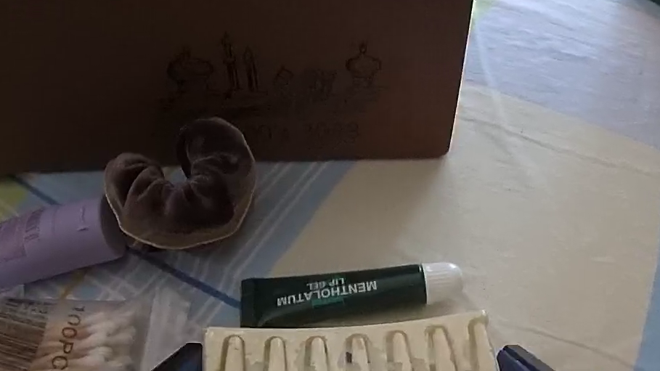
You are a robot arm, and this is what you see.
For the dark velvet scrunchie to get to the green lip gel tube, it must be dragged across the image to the right.
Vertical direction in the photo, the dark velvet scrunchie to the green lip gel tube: down.
